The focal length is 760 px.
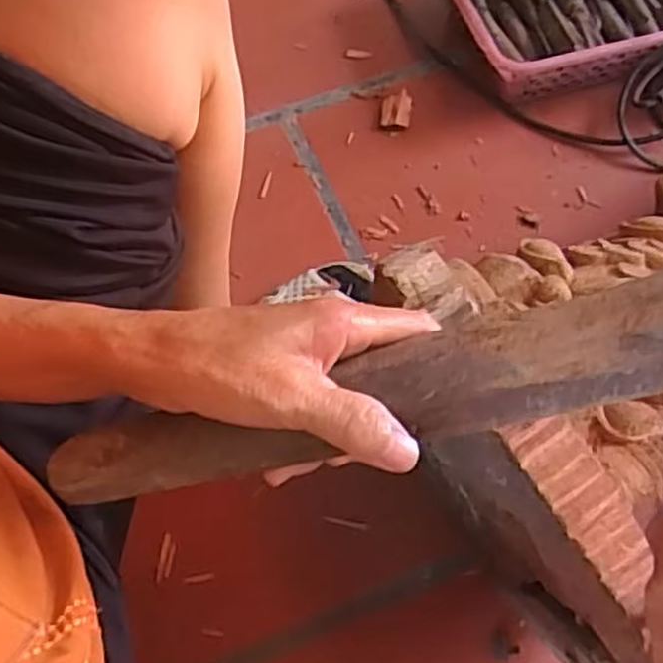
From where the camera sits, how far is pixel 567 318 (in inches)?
12.48

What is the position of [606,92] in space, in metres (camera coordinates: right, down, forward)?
(0.314, -0.272, 0.844)

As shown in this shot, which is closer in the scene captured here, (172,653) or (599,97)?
(172,653)

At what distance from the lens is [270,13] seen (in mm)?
931

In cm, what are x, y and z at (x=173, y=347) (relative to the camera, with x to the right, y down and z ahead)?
(-6.4, 0.6, 31.3)

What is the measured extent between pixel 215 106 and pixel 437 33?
0.605 metres

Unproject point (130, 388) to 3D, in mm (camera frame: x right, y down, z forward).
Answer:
(-86, 24, 332)

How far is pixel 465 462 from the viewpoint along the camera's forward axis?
553mm

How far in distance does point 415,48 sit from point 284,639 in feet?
2.173

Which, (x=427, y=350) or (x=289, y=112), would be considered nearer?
(x=427, y=350)

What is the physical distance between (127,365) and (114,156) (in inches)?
4.25

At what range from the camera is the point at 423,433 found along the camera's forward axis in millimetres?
323

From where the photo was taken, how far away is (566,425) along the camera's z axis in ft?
1.509

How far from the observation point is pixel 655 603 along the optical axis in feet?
0.976

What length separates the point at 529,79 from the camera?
2.643 ft

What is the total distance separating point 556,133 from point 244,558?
554mm

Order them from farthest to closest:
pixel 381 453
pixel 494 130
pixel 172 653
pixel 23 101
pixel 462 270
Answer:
pixel 494 130 > pixel 172 653 > pixel 462 270 > pixel 23 101 > pixel 381 453

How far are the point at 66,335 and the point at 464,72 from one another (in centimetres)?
68.1

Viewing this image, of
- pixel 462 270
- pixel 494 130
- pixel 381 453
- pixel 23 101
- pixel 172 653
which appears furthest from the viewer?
pixel 494 130

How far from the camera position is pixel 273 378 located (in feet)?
1.006

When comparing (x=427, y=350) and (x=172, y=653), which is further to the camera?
(x=172, y=653)

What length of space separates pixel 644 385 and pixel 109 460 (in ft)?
0.750

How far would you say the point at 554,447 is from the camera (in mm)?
453
